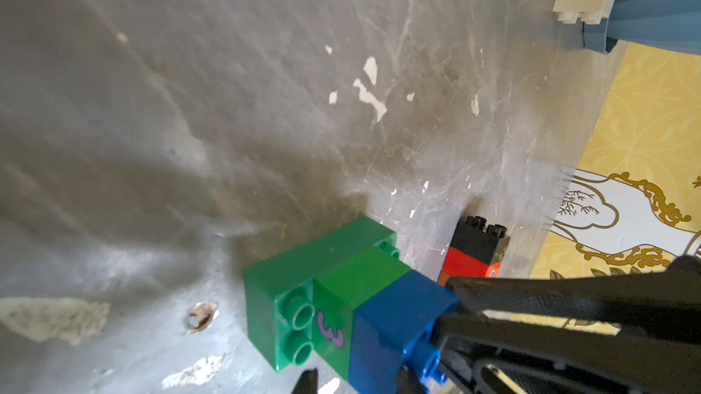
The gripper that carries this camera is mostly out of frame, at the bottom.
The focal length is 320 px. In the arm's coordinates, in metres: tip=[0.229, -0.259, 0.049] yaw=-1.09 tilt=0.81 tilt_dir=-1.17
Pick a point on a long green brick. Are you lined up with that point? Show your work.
Long green brick: pixel (288, 286)
Spot straight below the gripper: (292, 331)
Gap right in the image: about 0.003 m
Gap up in the image: about 0.016 m
Image right, in the arm's axes = (cos(yaw), sin(yaw)) = (cos(-1.09), sin(-1.09)) = (0.462, -0.887)
Image up, in the arm's axes = (-sin(yaw), cos(yaw)) = (0.887, 0.462)
Move = gap right * image right + gap up * image up = 0.003 * (0.462, -0.887) + 0.016 * (0.887, 0.462) = (0.016, 0.005) m
Goal = tip + move = (0.229, -0.259) + (0.016, 0.005) = (0.245, -0.254) m
Distance to move = sqrt(0.016^2 + 0.005^2) = 0.017 m
Lined up (within 0.02 m)? 0.017 < 0.02, so yes
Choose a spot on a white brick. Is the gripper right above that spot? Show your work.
White brick: pixel (584, 0)
Spot straight below the gripper: (292, 331)
Gap right in the image: about 0.264 m
Gap up in the image: about 0.096 m
Image right, in the arm's axes = (cos(yaw), sin(yaw)) = (cos(-1.09), sin(-1.09)) = (0.462, -0.887)
Image up, in the arm's axes = (-sin(yaw), cos(yaw)) = (0.887, 0.462)
Move = gap right * image right + gap up * image up = 0.264 * (0.462, -0.887) + 0.096 * (0.887, 0.462) = (0.207, -0.190) m
Goal = tip + move = (0.229, -0.259) + (0.207, -0.190) = (0.436, -0.449) m
Distance to move = sqrt(0.207^2 + (-0.190)^2) = 0.281 m
Lined up (within 0.02 m)? 0.281 >= 0.02, so no
